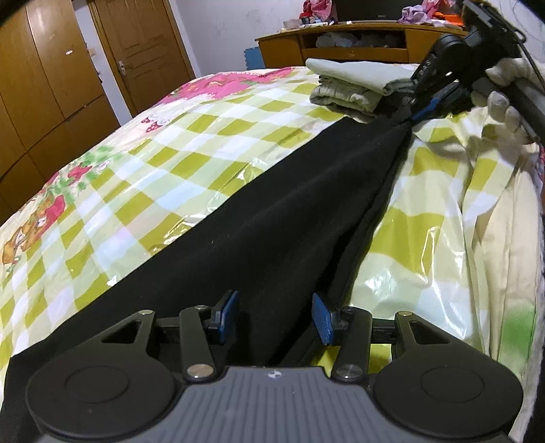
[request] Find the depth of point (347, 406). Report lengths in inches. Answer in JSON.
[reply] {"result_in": 1.8}
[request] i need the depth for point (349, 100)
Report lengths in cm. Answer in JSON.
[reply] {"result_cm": 38.6}
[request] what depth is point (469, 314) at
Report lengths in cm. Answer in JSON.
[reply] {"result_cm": 12.9}
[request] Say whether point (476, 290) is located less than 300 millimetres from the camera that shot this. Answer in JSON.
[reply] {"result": true}
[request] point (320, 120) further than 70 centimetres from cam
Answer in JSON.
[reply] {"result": false}
